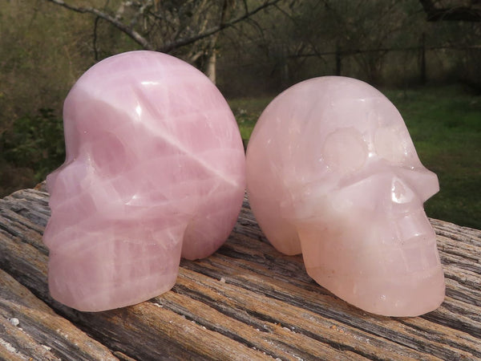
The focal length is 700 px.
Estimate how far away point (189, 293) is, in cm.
37.4
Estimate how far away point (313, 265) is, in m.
0.37
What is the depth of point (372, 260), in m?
0.35
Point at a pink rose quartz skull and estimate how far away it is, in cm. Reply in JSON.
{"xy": [140, 181], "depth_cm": 35.4}
